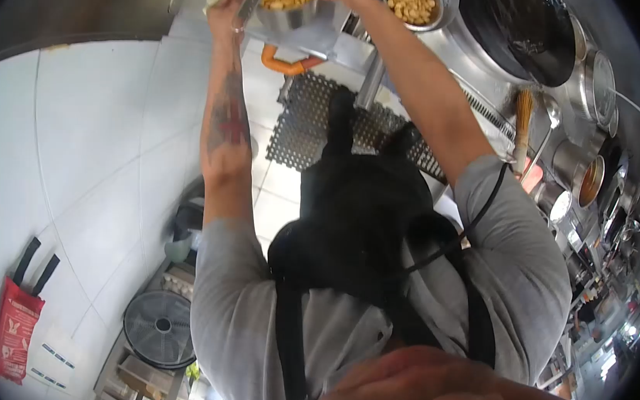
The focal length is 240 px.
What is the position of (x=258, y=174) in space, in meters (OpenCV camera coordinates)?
(-0.396, -0.166, 1.491)

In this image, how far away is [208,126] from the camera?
1.081 feet

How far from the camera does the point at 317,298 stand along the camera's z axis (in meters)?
0.228

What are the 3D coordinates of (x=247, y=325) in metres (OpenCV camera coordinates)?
(-0.070, 0.123, 0.200)

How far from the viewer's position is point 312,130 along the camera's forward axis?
1339mm

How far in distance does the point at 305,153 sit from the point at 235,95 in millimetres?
1084

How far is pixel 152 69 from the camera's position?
476 mm

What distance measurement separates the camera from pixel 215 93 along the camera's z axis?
12.56 inches

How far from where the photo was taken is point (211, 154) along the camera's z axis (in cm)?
33.6

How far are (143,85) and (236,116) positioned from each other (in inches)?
17.50

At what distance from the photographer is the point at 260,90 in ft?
4.033

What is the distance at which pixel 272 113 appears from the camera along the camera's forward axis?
129.3 cm

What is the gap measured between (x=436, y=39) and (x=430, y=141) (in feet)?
1.502

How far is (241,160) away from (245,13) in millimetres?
240

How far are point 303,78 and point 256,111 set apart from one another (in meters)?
0.342

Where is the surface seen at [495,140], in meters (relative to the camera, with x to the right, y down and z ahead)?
(0.501, -0.165, 0.521)

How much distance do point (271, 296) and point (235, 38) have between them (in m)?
0.386

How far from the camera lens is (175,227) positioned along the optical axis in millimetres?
1132
